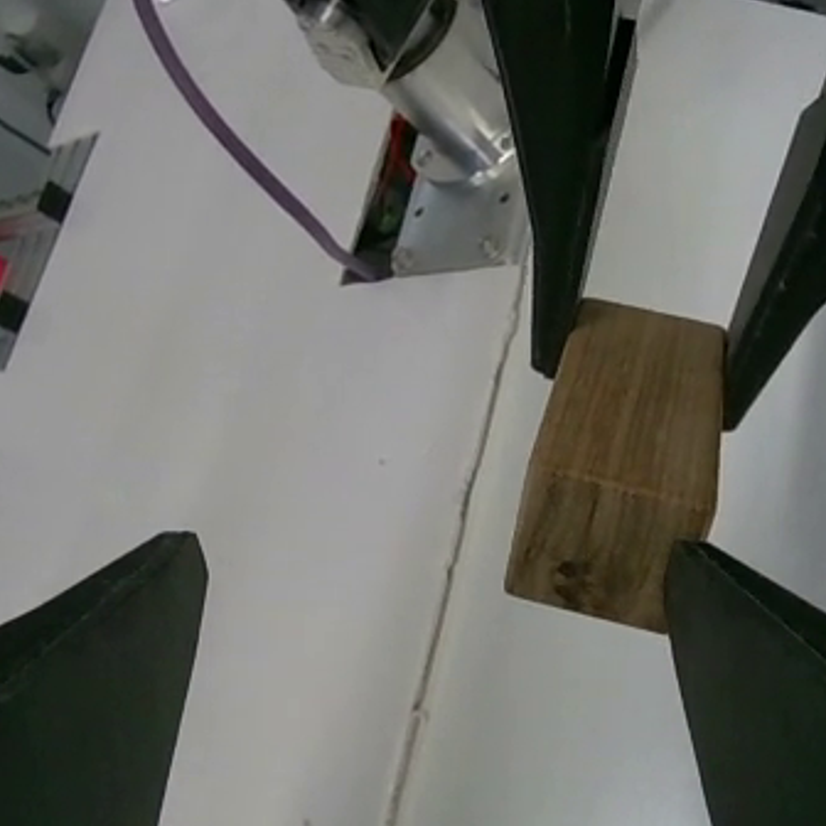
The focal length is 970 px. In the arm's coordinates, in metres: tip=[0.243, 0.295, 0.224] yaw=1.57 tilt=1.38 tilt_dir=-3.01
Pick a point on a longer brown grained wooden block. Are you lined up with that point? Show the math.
Longer brown grained wooden block: at (625, 465)
Going straight down, the gripper lands at: (499, 609)
Gap right in the image ~ 0.029 m
Gap up in the image ~ 0.015 m
Image right, in the arm's axes = (cos(yaw), sin(yaw)) = (cos(1.57), sin(1.57)) = (0.001, 1.000)
Image up, in the arm's axes = (-sin(yaw), cos(yaw)) = (-1.000, 0.001)
Move = gap right * image right + gap up * image up = 0.029 * (0.001, 1.000) + 0.015 * (-1.000, 0.001) = (-0.015, 0.029) m
Goal = tip + move = (0.243, 0.295) + (-0.015, 0.029) = (0.228, 0.324) m
Length of the move = sqrt((-0.015)**2 + 0.029**2) = 0.033 m
Lined up (within 0.02 m)? 0.033 >= 0.02, so no
